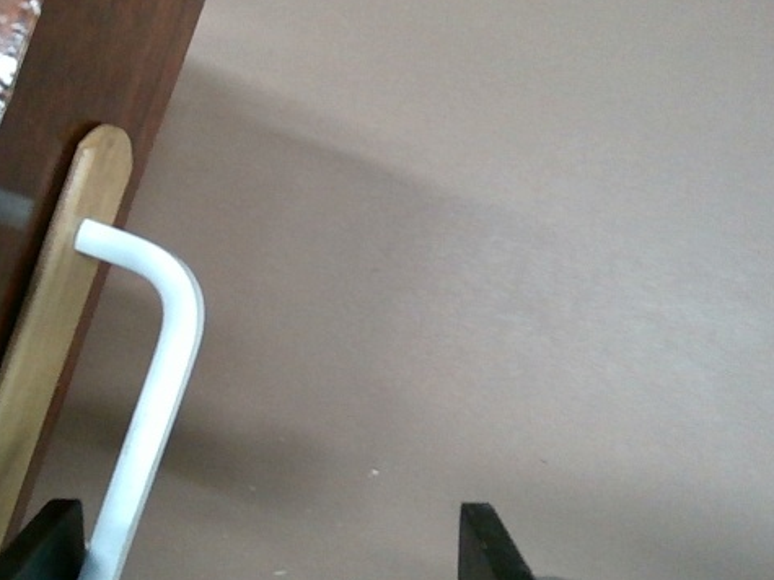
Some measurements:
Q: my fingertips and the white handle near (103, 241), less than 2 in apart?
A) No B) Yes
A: A
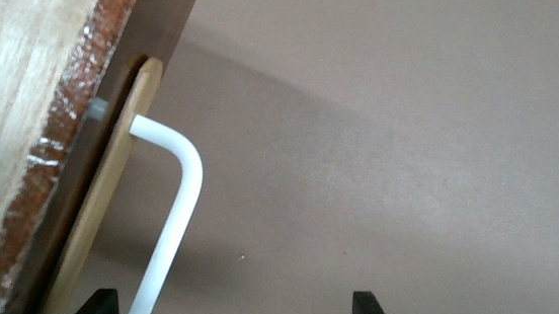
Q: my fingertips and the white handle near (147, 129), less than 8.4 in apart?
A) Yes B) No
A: A
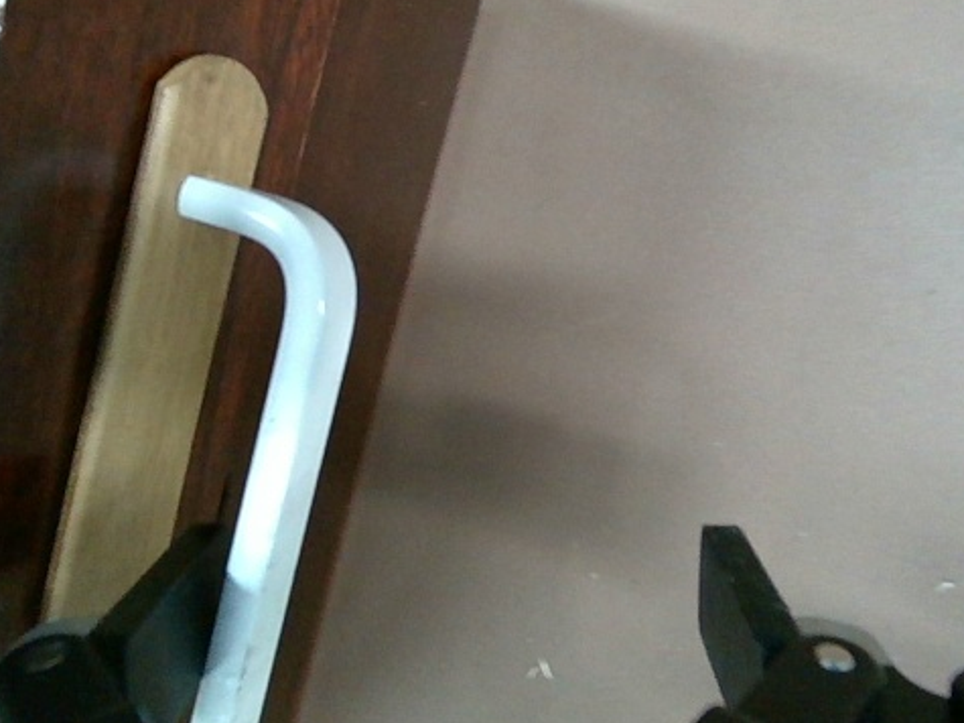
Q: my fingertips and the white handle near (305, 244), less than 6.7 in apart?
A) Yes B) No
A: A
